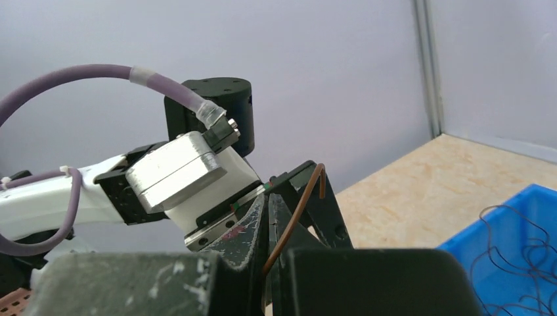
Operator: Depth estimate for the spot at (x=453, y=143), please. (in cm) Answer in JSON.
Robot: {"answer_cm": 77.1}
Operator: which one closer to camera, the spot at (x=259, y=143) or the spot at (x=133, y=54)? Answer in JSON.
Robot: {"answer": "spot at (x=133, y=54)"}
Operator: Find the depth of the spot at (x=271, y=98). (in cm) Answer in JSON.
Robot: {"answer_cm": 68.3}
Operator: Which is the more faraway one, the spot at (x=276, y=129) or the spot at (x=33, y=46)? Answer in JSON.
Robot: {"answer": "spot at (x=276, y=129)"}
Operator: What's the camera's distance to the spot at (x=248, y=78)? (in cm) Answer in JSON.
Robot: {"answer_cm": 65.2}
